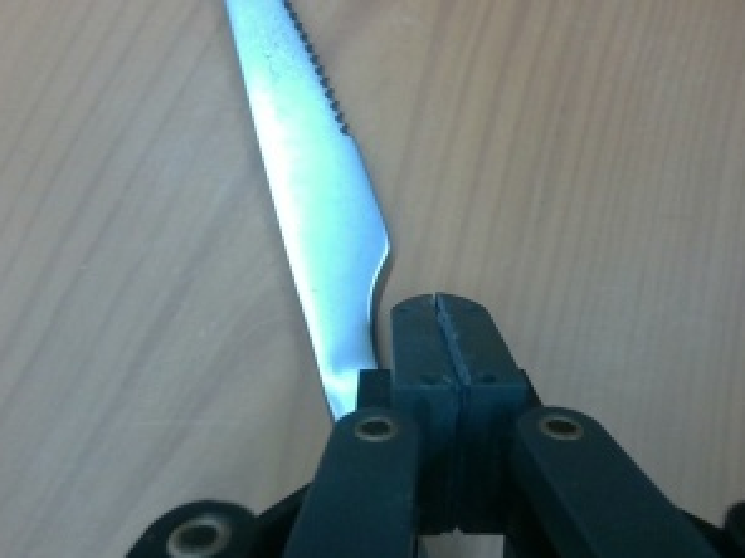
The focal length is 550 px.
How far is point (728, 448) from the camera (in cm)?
11.6
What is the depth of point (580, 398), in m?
0.12
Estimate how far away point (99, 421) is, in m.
0.11
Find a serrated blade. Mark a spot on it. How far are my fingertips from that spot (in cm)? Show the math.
Where the fingertips would meet: at (436, 338), depth ≈ 11.4 cm
Serrated blade: at (310, 162), depth ≈ 12.3 cm
Forward = object depth − fingertip depth = 12.3 − 11.4 = 0.9 cm
Right of the fingertips ≈ -2.7 cm
Down from the fingertips ≈ -3.9 cm
Distance = √(forward² + right² + down²) = √(0.9² + (-2.7)² + (-3.9)²) = 4.8 cm
